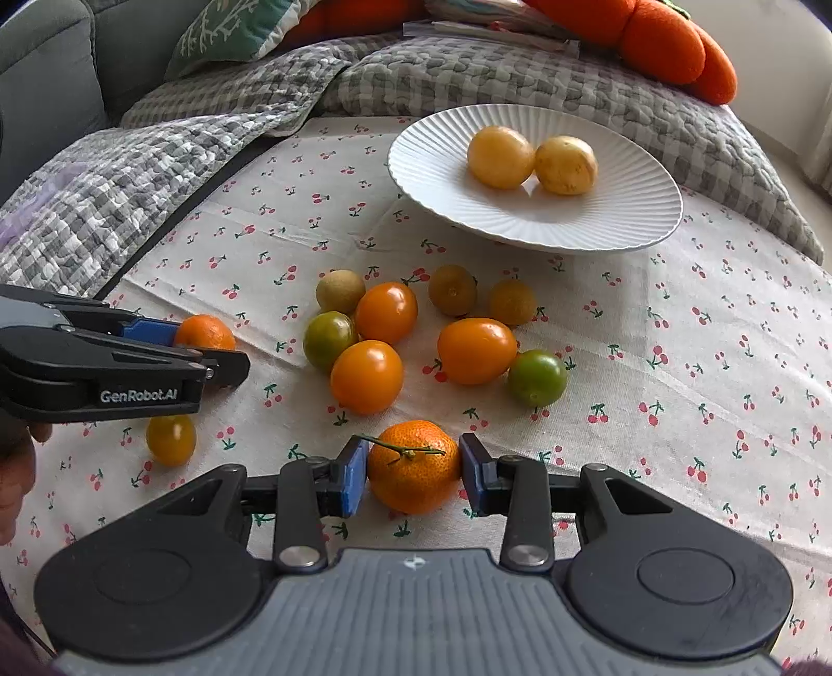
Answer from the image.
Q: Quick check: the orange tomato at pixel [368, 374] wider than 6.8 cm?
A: No
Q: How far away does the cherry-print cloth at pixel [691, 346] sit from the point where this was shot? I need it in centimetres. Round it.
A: It's about 19 cm away.
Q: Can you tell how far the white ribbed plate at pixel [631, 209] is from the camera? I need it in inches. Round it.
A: Around 9 in.
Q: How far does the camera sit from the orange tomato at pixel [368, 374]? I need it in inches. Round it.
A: It's 7 in away.
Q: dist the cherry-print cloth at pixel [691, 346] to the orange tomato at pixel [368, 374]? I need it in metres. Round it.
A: Around 0.19 m, point to point.
